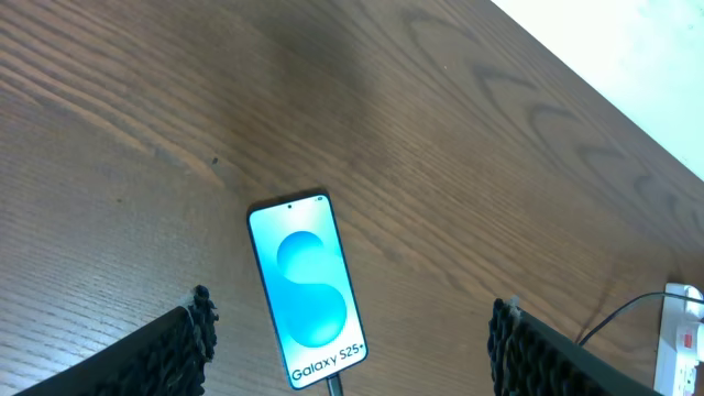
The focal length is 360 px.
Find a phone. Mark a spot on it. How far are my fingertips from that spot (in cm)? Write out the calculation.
Where the fingertips would meet: at (351, 324), depth: about 9.5 cm
Phone: at (294, 234), depth: about 30.5 cm
Ahead = object depth - fingertip depth = 30.5 - 9.5 = 21.0 cm
Right of the fingertips: about -5.1 cm
Down from the fingertips: about -0.3 cm
Total distance = sqrt(ahead^2 + right^2 + down^2) = sqrt(21.0^2 + (-5.1)^2 + (-0.3)^2) = 21.6 cm
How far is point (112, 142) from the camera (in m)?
0.265
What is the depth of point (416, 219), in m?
0.368
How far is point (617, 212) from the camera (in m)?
0.513
